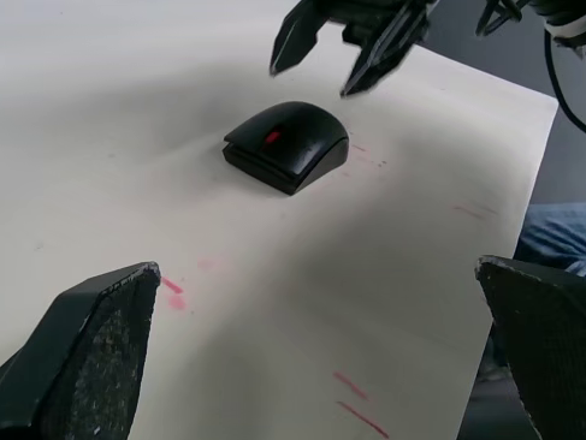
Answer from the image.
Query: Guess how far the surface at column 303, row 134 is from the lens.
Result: about 0.306 metres
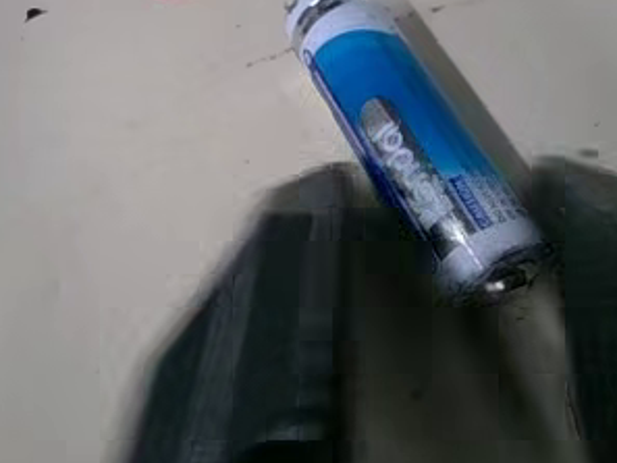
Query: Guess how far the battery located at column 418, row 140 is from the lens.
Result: about 0.092 metres
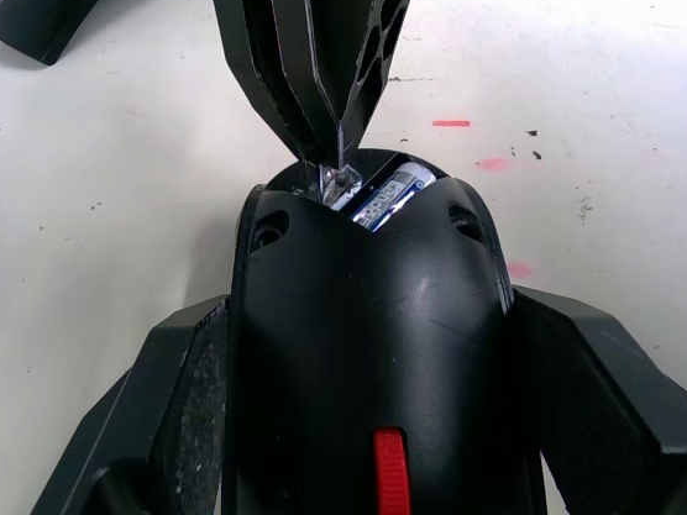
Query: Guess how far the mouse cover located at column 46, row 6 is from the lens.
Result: about 0.168 metres
